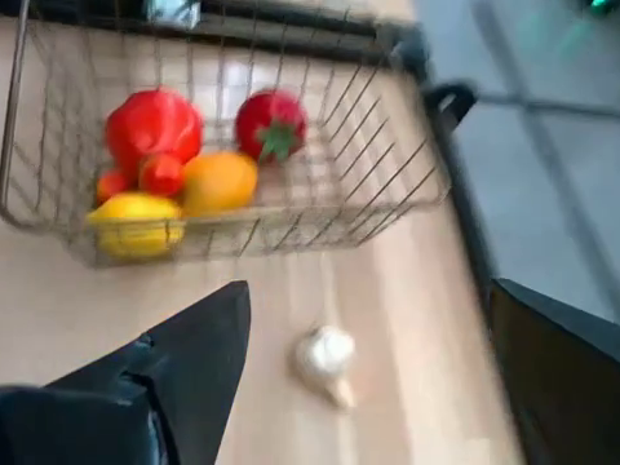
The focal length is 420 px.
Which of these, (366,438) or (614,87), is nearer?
(366,438)

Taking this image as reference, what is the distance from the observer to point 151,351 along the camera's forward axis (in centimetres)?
6.8

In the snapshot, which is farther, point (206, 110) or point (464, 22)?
point (464, 22)

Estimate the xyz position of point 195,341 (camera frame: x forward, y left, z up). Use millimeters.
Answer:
(74, 20, -19)

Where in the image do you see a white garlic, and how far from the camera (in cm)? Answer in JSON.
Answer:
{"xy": [324, 359], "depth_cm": 31.4}

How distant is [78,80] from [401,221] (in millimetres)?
366

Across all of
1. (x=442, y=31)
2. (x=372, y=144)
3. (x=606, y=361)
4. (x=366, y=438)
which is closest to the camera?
(x=606, y=361)

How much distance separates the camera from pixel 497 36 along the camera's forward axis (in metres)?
2.458

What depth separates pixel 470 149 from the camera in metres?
1.921

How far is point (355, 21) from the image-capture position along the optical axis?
587 mm

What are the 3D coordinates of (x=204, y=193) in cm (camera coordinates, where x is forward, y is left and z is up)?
(35.0, 8.6, 3.2)

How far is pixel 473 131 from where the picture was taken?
1.988 meters

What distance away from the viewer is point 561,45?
8.435 ft

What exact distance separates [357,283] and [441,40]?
2.310m

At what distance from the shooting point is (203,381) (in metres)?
0.079

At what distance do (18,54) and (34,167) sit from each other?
14.7 centimetres

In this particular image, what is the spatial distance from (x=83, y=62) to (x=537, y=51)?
275.6 cm

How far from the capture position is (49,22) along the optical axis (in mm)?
467
